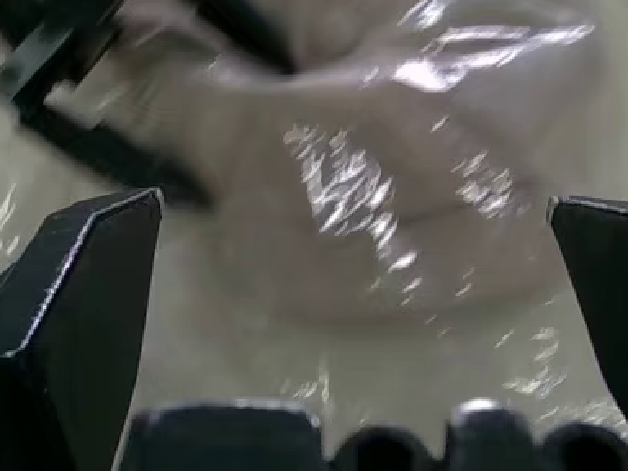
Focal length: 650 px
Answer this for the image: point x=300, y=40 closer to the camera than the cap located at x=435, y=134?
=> No.
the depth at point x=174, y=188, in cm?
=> 20.4 cm.
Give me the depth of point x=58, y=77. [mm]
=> 198 mm.
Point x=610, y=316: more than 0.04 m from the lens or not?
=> Yes.
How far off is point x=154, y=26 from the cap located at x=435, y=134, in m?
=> 0.111 m.
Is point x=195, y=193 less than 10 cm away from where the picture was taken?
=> No.
